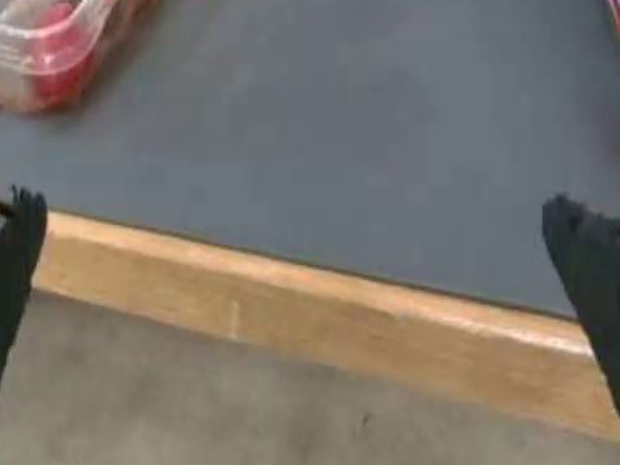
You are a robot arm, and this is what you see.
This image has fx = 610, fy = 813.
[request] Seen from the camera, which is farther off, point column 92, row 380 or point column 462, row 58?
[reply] Probably point column 92, row 380.
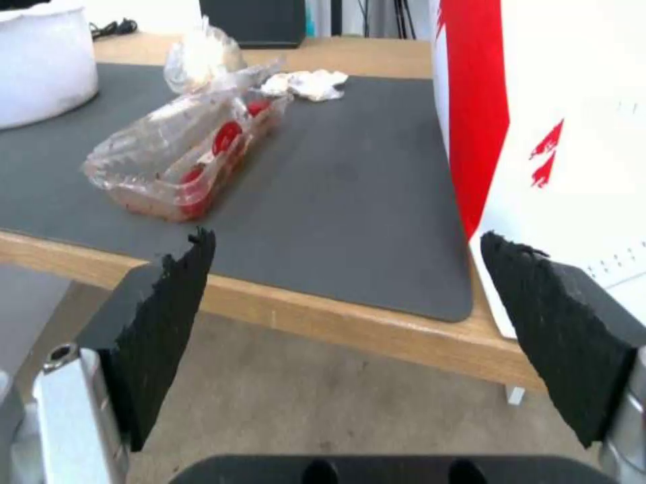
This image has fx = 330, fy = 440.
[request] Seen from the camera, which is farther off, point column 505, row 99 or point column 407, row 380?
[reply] Probably point column 407, row 380.
